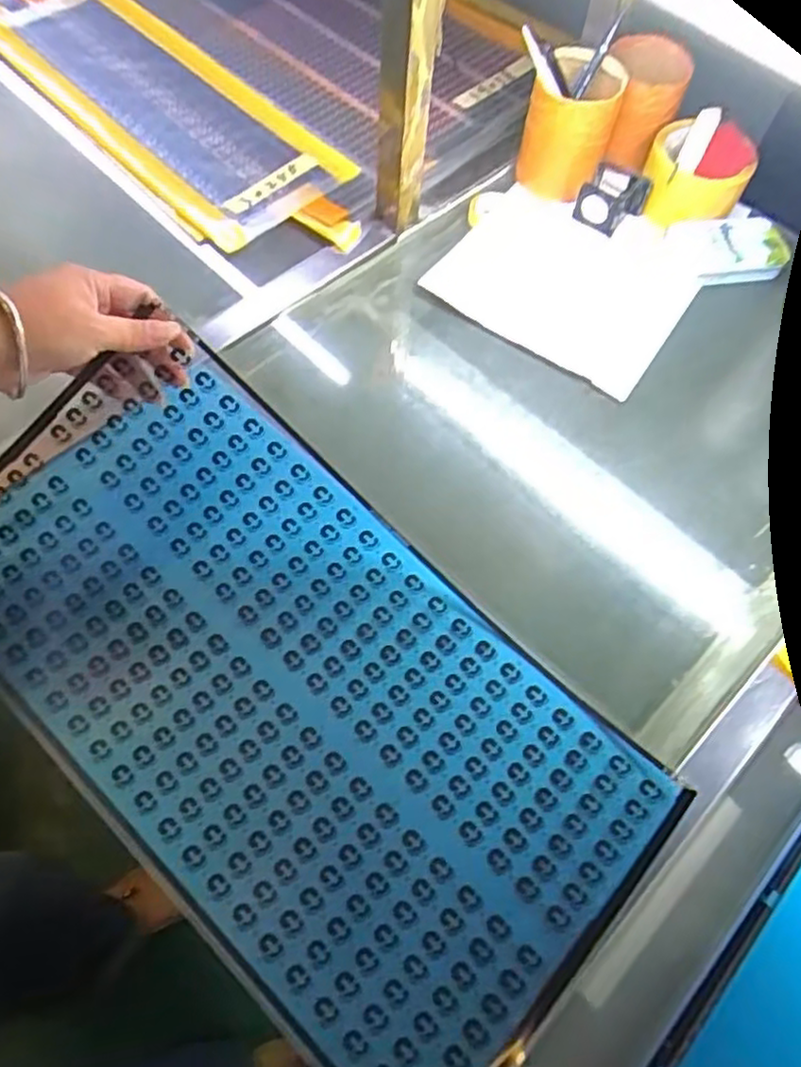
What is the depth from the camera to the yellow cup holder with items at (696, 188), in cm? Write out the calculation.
Edge pixels: (642, 171), (755, 171)
Physical size across the view ≈ 11.0 cm
Apparent size = 755 − 642 = 113 px
Focal length ≈ 690 px
Depth = focal length × physical size / apparent size = 690 × 11.0 / 113 = 67.2 cm
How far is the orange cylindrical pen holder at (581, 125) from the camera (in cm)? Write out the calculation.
Edge pixels: (588, 49), (538, 197)
Physical size across the view ≈ 15.2 cm
Apparent size = √((588 − 538)² + (197 − 49)²) = 156 px
Depth = focal length × physical size / apparent size = 690 × 15.2 / 156 = 67.2 cm
